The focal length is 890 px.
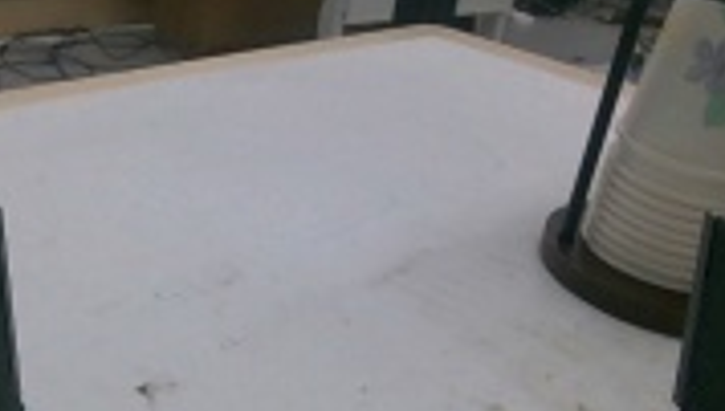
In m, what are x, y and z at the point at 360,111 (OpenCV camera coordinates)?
(-0.003, -0.057, 0.554)

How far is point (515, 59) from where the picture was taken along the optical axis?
0.733 metres

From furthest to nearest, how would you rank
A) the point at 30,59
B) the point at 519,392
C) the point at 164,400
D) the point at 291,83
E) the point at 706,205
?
the point at 30,59, the point at 291,83, the point at 706,205, the point at 519,392, the point at 164,400

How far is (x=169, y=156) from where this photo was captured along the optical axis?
44.3 centimetres

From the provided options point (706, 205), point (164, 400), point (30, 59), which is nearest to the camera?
point (164, 400)

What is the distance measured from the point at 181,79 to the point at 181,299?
26.4cm

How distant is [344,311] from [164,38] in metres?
2.636

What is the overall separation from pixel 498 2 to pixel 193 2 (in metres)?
0.953

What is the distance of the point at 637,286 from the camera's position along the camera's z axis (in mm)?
366

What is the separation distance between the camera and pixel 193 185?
41.8cm

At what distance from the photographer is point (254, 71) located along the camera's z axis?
1.963 feet

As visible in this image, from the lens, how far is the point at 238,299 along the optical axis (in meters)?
0.331

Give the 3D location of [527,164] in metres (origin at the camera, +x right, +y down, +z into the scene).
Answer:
(0.091, -0.022, 0.513)

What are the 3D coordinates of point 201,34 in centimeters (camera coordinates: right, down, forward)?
(-49.1, -51.4, 266.2)

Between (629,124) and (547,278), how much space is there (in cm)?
7.2

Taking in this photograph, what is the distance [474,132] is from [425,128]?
1.17 inches

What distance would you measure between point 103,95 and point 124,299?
226 millimetres

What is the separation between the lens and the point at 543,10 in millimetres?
3966

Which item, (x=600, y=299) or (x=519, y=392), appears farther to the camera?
(x=600, y=299)

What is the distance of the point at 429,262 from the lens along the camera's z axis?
1.256 feet

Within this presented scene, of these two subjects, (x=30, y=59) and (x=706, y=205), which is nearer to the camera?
(x=706, y=205)

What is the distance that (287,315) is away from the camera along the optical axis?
0.326 meters
